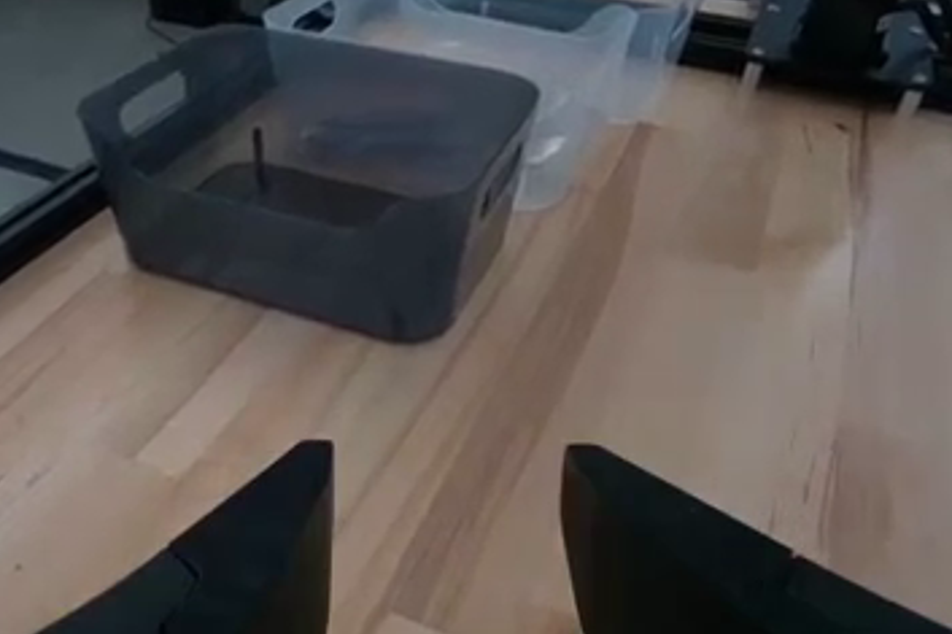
Q1. Are my fingertips within 20 cm of the dark bin at x=308, y=187? (yes/no)
A1. no

